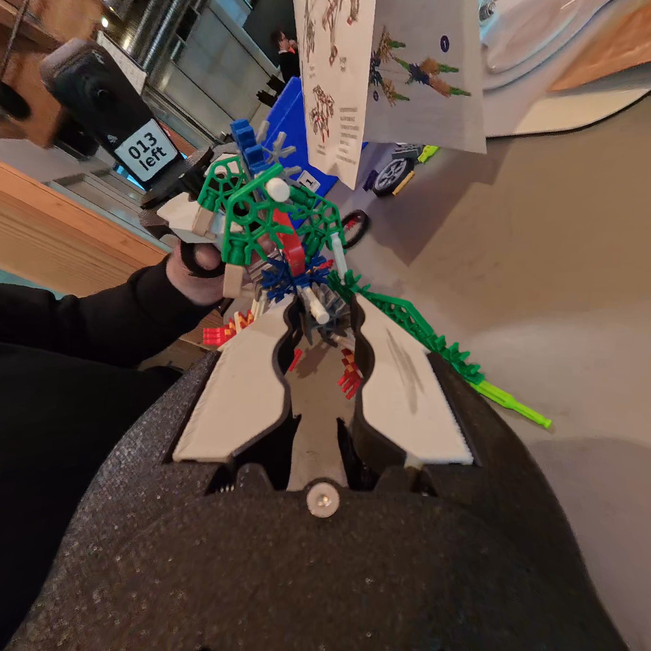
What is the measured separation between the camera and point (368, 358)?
3.94 inches

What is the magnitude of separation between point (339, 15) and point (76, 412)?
0.350 meters

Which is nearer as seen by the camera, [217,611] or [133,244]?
[217,611]

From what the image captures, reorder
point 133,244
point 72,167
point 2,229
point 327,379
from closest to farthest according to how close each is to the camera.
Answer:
point 327,379 < point 2,229 < point 133,244 < point 72,167

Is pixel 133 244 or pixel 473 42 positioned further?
pixel 133 244

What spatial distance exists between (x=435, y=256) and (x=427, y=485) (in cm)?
17.0

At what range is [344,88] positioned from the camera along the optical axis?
14.4 centimetres

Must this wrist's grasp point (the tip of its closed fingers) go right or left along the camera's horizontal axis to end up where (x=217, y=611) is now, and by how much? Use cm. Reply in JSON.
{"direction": "left", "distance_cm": 1.6}

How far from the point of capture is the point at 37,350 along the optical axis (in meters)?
0.287

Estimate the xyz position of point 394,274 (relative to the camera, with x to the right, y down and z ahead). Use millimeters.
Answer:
(56, -41, 220)

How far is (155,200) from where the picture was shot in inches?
8.14

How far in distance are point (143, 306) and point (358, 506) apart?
0.397 m

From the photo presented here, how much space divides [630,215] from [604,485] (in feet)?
0.380

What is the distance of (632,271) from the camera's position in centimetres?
11.4

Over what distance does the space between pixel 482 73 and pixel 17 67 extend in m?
5.440

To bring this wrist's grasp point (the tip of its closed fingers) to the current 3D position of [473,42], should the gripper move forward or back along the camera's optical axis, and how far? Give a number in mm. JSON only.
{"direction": "back", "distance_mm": 20}

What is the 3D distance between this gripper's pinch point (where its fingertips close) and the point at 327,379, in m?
0.094

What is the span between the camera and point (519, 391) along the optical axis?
4.90 inches

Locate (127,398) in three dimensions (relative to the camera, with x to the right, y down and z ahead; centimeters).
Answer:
(-21.3, 7.9, 29.4)

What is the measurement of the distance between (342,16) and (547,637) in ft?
0.706

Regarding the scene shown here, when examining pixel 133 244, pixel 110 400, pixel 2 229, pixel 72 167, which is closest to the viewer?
pixel 110 400

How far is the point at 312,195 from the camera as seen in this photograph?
4.96 inches

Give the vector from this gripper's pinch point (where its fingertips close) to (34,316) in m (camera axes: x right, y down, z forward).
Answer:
(-0.345, 0.004, 0.170)

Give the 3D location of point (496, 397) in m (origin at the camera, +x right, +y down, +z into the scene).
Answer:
(0.078, 0.033, 0.125)

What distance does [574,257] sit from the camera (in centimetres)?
13.2

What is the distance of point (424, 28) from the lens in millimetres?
151
